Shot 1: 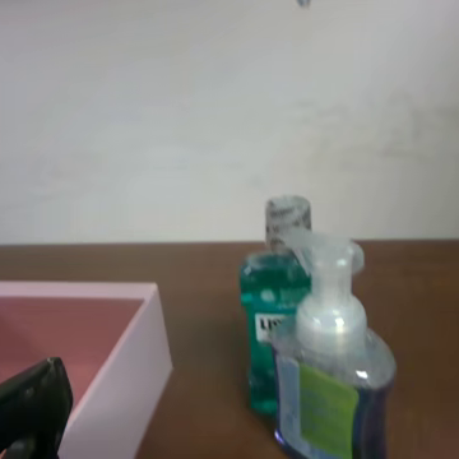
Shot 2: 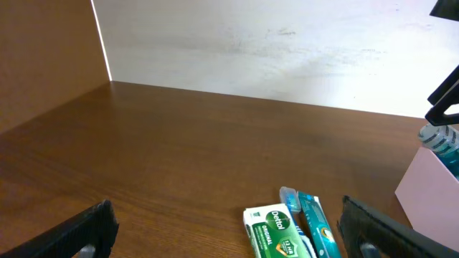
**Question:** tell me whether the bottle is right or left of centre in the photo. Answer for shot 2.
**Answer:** right

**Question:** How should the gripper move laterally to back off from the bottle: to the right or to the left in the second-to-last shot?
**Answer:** left

